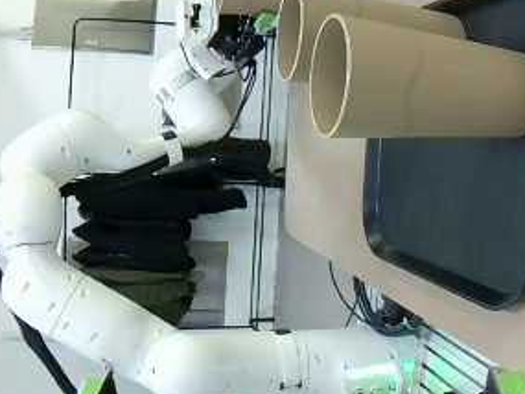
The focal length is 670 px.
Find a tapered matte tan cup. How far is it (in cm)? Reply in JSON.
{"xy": [385, 80], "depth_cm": 42.0}
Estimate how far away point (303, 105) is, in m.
1.10
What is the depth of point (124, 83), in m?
4.12
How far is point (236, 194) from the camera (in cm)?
409.6
